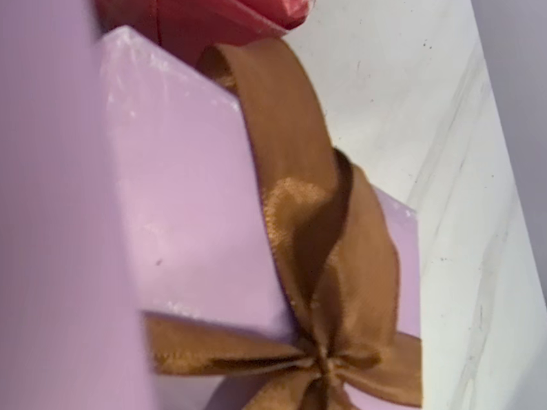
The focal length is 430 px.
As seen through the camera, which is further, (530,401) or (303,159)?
(530,401)

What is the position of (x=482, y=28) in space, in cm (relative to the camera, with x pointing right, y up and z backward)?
(22.6, 18.8, -63.3)

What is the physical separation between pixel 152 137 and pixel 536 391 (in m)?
0.543

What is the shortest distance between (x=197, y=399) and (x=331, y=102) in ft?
0.828

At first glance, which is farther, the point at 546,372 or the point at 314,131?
the point at 546,372

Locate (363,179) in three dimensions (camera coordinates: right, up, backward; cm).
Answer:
(2.1, 0.6, -12.6)

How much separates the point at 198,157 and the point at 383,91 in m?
0.299

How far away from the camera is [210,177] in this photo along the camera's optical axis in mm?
97

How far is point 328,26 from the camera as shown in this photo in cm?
32.7

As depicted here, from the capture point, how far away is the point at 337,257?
11.0 cm

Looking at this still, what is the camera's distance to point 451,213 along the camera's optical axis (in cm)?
43.1

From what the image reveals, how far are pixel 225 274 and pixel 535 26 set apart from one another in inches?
24.15

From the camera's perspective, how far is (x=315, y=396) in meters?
0.105

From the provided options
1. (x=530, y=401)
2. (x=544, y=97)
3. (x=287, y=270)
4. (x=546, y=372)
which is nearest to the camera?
(x=287, y=270)

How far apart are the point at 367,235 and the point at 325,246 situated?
0.044 feet

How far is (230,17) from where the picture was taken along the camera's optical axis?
0.501 ft

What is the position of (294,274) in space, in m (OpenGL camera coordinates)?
(0.004, -0.016, -0.111)

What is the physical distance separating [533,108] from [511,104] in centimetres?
2.1

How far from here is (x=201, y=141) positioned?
0.097 meters

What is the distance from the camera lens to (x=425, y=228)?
0.388 m

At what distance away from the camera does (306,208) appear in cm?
11.4

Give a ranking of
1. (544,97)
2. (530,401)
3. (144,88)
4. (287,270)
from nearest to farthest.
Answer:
1. (144,88)
2. (287,270)
3. (530,401)
4. (544,97)

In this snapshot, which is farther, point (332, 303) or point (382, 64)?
point (382, 64)
